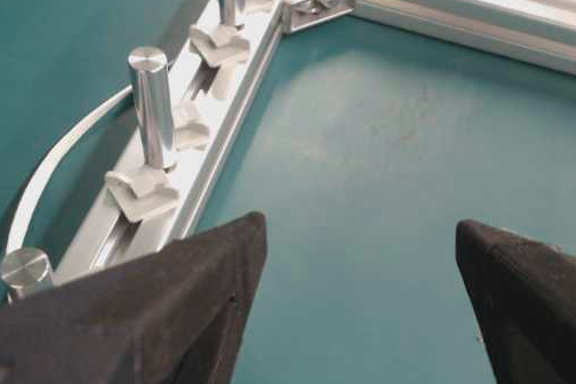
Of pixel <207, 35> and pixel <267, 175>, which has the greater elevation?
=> Pixel <207, 35>
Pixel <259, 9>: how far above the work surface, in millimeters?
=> Approx. 30mm
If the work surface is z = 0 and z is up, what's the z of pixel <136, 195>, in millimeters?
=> Approx. 35mm
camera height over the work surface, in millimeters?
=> Approx. 251mm
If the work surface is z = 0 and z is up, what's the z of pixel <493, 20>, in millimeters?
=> Approx. 19mm
